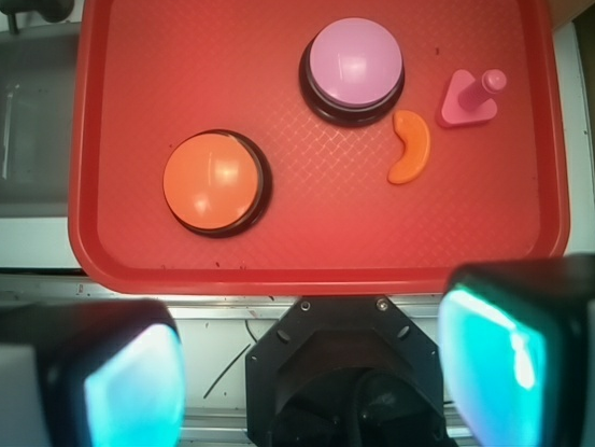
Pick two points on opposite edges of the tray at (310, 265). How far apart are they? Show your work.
Physical size ≈ 41.4 cm
Opposite edges: (74, 119), (561, 119)
Size in the image = 561 − 74 = 487 px
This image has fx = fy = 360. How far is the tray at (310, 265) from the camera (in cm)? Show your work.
Depth = focal length × physical size ÷ size in the image = 360 × 41.4 ÷ 487 = 30.6 cm
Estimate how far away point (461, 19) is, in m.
0.314
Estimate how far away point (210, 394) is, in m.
0.296
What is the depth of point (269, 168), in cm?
29.7
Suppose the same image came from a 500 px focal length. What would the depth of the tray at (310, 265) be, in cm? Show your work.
Depth = focal length × physical size ÷ size in the image = 500 × 41.4 ÷ 487 = 42.5 cm
